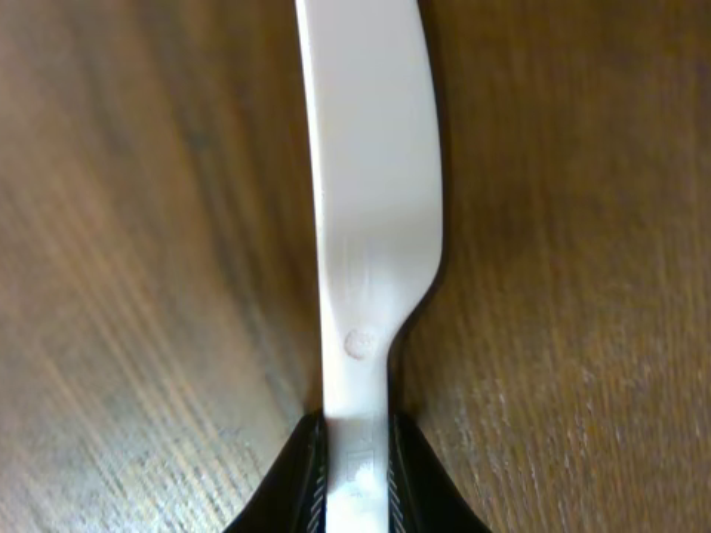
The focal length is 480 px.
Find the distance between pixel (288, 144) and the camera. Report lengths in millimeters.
81 millimeters.
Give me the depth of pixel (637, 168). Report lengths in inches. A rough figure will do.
4 inches.
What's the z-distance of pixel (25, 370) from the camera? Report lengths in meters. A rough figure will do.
0.09 meters.
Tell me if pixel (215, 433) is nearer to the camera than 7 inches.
Yep.
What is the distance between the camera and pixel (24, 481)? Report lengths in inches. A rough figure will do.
4 inches.
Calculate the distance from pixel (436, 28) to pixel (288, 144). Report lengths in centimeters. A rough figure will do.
3 centimeters.
